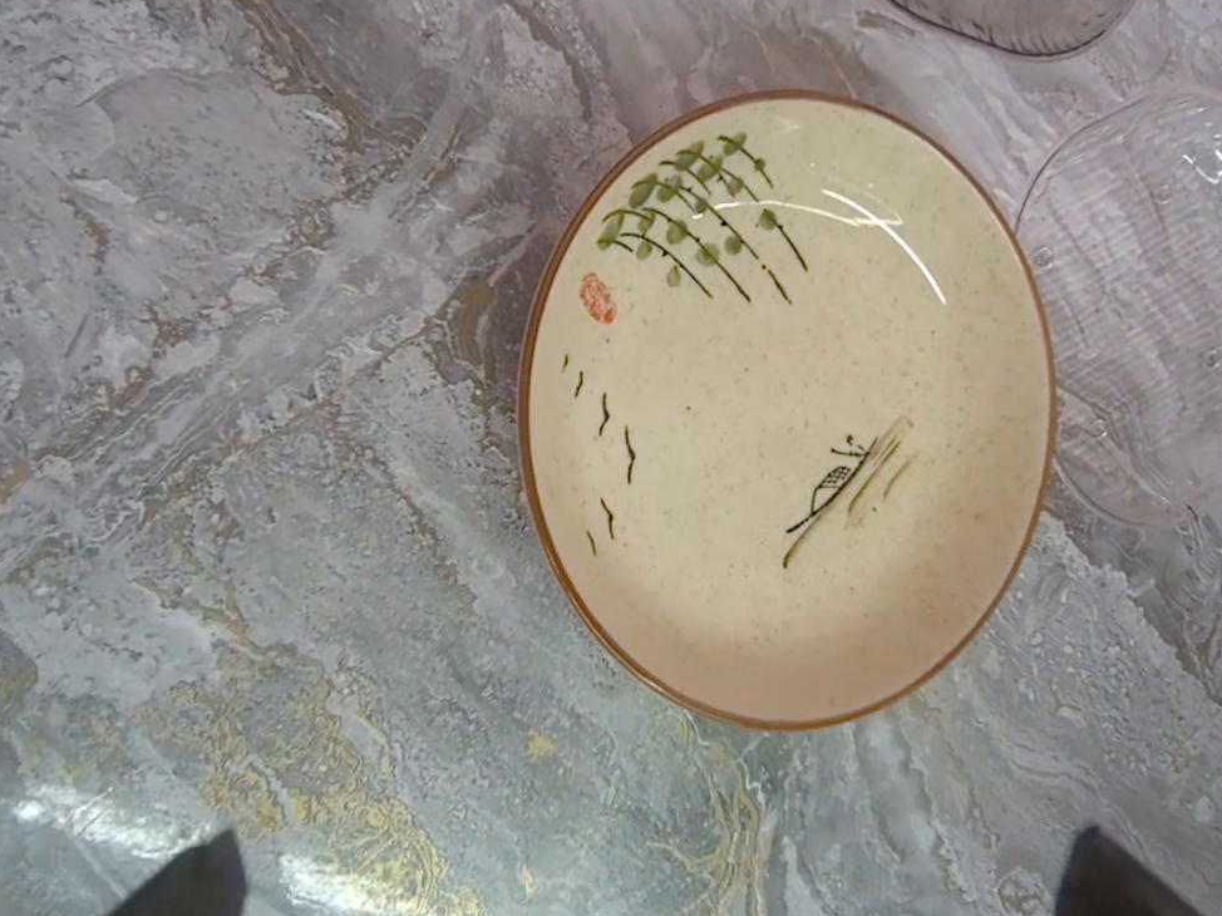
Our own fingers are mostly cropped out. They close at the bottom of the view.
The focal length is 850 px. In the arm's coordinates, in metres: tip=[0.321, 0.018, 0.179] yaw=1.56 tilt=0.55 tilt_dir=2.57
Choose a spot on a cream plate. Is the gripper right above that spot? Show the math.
Cream plate: at (788, 349)
Spot straight below the gripper: (463, 578)
Gap right in the picture ≈ 0.105 m
Gap up in the picture ≈ 0.065 m
Picture right, in the arm's axes = (cos(yaw), sin(yaw)) = (cos(1.56), sin(1.56)) = (0.011, 1.000)
Picture up, in the arm's axes = (-sin(yaw), cos(yaw)) = (-1.000, 0.011)
Move = gap right × picture right + gap up × picture up = 0.105 × (0.011, 1.000) + 0.065 × (-1.000, 0.011) = (-0.064, 0.106) m
Goal = tip + move = (0.321, 0.018) + (-0.064, 0.106) = (0.257, 0.124) m
Length of the move = √((-0.064)² + 0.106²) = 0.124 m
Lined up (within 0.02 m)? 0.124 ≥ 0.02, so no
